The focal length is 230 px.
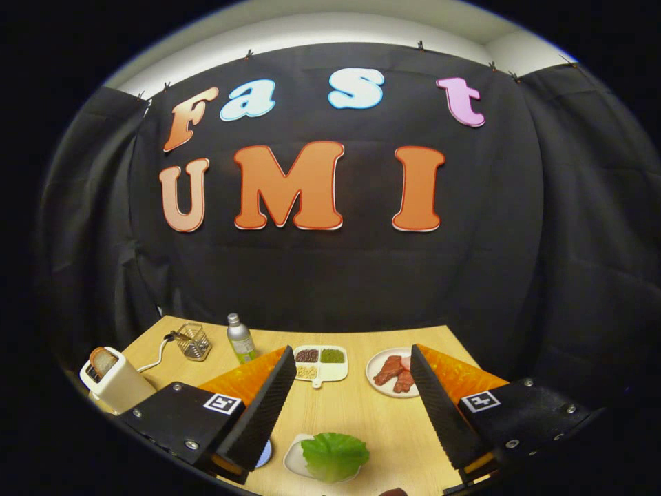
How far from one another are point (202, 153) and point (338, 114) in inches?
19.90

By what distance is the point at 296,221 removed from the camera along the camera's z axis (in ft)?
2.193

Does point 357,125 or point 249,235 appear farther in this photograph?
point 249,235

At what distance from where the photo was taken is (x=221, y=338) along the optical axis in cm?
62.4

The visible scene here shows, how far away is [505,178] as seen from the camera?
0.559 meters

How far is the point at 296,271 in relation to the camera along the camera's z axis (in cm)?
70.9

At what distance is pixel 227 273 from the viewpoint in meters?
0.755

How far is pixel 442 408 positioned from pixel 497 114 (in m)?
0.978

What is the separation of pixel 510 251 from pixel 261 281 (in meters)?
0.877

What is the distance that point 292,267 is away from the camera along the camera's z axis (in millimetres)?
708

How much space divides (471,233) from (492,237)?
8.7 centimetres

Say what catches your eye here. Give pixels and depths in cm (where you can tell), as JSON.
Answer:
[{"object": "green leaf", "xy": [334, 455]}, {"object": "white compartment tray", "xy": [319, 364], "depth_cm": 50.8}, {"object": "wire holder", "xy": [193, 341]}, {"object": "white toaster", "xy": [118, 386]}, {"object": "small bottle", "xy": [240, 337], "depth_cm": 47.1}, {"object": "wooden table", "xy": [355, 413], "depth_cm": 33.6}]

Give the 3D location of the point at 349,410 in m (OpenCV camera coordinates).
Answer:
(0.027, 0.381, 0.345)

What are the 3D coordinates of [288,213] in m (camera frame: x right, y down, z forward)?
(-0.126, -0.120, 0.665)

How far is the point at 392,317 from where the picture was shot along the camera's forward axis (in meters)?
0.702

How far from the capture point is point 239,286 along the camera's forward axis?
76.2cm

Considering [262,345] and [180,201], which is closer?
[262,345]

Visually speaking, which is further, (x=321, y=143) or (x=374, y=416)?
(x=321, y=143)
